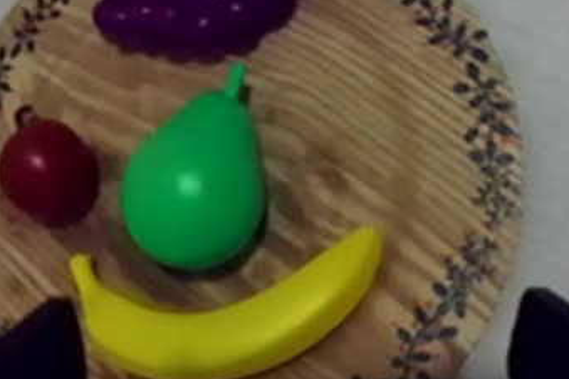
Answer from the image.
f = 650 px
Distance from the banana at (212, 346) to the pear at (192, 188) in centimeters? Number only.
6.9
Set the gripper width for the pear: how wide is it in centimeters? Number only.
6.3
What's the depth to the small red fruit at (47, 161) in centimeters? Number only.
30.8
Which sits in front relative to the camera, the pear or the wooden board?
pear
